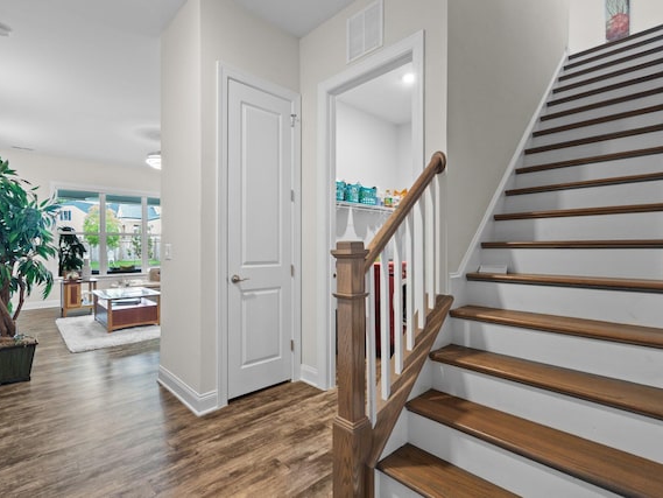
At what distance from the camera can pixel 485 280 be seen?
2.15 metres

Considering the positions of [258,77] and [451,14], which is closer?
[451,14]

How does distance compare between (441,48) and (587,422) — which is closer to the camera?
(587,422)

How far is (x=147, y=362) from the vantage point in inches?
137

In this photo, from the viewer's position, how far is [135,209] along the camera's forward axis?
7.89 m

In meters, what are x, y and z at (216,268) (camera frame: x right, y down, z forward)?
(-0.81, 0.14, 2.49)

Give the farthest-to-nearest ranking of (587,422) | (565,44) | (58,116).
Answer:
1. (58,116)
2. (565,44)
3. (587,422)

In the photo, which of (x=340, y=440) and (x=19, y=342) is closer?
(x=340, y=440)

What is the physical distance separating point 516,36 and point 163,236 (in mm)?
3234

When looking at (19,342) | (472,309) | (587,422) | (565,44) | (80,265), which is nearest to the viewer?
(587,422)

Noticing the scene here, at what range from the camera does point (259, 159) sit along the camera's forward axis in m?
2.74

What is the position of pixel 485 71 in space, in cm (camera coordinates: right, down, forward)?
(101, -117, 237)

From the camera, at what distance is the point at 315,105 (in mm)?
2899

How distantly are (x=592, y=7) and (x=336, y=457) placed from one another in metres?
6.92

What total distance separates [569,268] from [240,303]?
2122mm

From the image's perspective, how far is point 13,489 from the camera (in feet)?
5.42

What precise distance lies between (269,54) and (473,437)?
2.89m

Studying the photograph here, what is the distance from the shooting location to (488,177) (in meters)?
2.45

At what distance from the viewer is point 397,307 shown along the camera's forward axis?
1.70m

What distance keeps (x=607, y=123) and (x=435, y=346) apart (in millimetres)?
2244

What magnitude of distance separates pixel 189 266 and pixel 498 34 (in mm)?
2734

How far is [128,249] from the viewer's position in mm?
7791

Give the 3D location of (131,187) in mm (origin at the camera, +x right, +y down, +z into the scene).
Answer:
(-4355, -1342, 7718)
